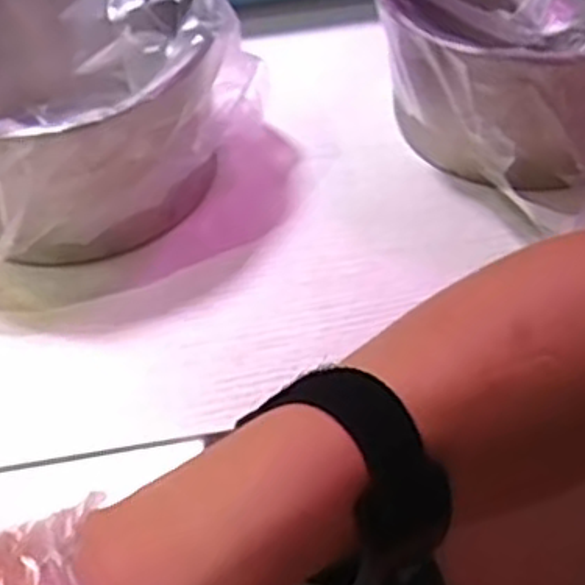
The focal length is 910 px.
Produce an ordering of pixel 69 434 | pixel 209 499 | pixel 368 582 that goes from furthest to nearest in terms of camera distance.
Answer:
pixel 69 434
pixel 368 582
pixel 209 499

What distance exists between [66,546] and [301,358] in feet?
0.708

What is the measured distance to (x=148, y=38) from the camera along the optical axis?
1.582 ft

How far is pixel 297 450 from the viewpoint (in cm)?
24.4

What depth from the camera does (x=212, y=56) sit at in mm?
455

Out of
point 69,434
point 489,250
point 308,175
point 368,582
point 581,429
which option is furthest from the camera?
point 308,175

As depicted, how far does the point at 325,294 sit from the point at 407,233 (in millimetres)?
59

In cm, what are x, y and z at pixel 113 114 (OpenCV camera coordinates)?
(-8.0, -7.9, 40.7)

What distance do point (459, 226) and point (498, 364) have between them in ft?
0.663

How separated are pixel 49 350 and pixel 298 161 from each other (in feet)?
0.581

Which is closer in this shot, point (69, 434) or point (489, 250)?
point (69, 434)

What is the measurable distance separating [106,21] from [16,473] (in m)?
0.252

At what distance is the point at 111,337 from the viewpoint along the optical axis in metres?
0.437

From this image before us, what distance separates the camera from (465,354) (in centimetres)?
27.9

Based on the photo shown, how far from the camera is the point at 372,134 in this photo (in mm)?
537

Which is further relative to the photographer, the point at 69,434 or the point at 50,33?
the point at 50,33

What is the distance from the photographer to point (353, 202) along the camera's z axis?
0.495 m

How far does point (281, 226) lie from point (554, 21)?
21.0 centimetres

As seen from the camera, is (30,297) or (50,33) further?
(50,33)

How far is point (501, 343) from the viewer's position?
28.3 cm

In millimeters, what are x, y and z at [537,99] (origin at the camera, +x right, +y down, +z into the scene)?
(117, -92, 425)

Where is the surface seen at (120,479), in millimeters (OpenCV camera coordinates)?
(-72, 78, 386)

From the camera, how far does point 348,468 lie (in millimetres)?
244
